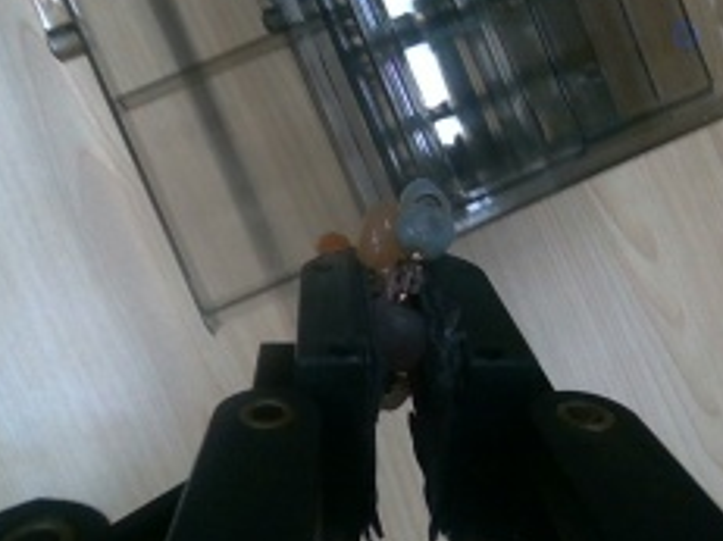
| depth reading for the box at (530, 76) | 21.5 cm |
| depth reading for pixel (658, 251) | 33.4 cm |
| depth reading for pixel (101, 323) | 28.7 cm |
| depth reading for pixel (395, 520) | 31.6 cm |
